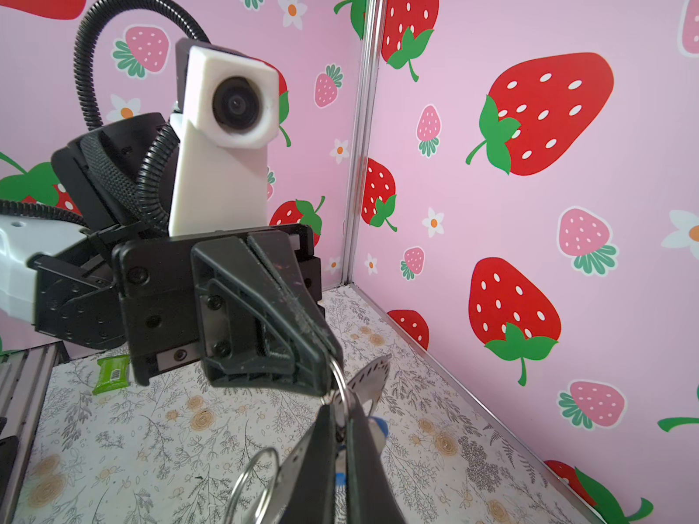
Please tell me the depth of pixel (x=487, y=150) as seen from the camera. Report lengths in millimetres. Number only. 549
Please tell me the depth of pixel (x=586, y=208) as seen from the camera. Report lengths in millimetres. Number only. 440
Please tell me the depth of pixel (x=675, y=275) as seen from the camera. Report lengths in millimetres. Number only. 377
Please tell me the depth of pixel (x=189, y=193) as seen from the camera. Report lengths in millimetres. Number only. 131
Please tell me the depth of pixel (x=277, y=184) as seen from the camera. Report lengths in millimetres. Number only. 749
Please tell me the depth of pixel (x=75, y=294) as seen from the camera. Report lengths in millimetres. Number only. 193
